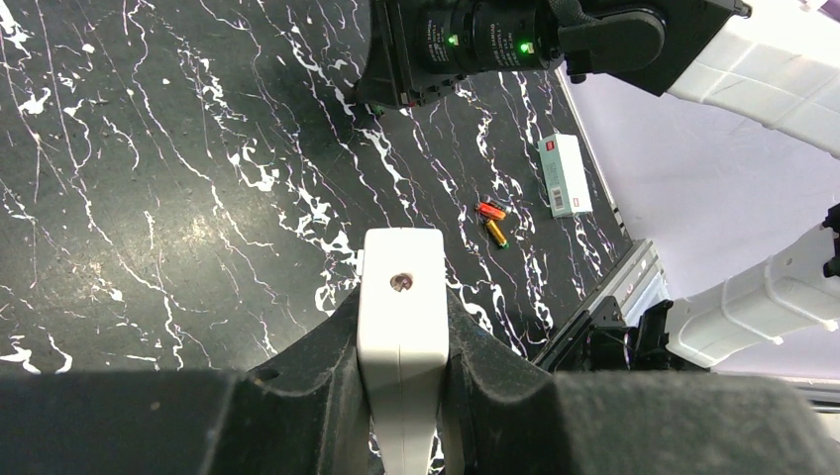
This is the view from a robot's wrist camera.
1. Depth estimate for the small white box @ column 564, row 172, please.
58.5 cm, roughly.
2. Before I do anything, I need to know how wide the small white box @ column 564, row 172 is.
Approximately 5.9 cm.
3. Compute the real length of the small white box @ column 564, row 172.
Estimated 11.4 cm.
